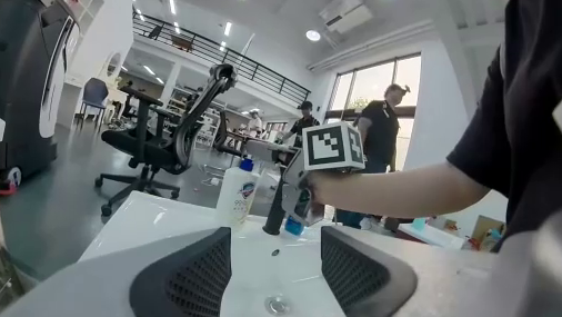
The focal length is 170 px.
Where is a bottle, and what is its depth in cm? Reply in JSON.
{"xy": [237, 196], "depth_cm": 35.1}
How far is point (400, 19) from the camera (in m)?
3.54
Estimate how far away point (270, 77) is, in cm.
645.8
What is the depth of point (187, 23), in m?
5.54
